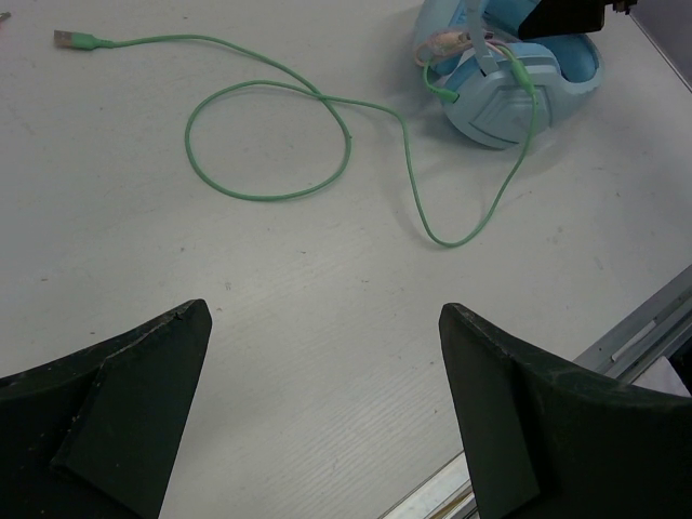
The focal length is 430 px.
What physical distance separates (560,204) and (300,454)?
0.352 m

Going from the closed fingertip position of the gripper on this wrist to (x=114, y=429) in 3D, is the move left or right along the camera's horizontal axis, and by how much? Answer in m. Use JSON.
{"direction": "left", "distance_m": 0.042}

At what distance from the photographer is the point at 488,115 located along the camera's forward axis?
378 mm

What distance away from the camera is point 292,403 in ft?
1.027

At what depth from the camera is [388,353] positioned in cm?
34.3

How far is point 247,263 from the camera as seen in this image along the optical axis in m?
0.337

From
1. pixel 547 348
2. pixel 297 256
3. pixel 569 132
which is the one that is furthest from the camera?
pixel 569 132

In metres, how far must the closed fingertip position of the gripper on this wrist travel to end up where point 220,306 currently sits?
0.192

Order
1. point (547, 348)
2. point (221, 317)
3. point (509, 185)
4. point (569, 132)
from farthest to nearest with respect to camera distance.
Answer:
point (569, 132) → point (509, 185) → point (547, 348) → point (221, 317)

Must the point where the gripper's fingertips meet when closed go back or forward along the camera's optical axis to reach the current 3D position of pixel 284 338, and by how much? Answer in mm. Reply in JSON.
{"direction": "forward", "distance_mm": 177}

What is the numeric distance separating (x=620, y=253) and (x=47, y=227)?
0.524m

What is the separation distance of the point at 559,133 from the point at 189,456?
0.481 meters

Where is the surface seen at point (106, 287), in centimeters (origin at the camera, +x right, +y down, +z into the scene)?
(-16.7, 1.7, 30.5)

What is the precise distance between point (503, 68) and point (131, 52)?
1.041 ft

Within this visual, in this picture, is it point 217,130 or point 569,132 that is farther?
point 569,132

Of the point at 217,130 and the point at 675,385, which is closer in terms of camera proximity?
the point at 217,130

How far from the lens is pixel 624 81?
52.6cm

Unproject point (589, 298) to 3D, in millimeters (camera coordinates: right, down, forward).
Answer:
(246, 34, 411)

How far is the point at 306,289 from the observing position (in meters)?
0.343

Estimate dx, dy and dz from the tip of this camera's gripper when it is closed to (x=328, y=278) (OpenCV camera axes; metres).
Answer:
(-0.003, -0.005, 0.200)

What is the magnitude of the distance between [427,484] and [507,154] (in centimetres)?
32.6

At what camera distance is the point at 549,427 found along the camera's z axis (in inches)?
2.85

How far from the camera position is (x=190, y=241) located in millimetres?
331

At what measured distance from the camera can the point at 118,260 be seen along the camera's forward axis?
31.3 cm

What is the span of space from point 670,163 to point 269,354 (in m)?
0.520

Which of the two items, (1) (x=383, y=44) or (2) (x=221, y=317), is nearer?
(2) (x=221, y=317)

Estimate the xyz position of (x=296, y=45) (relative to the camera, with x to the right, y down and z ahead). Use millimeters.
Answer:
(-40, -214, 414)
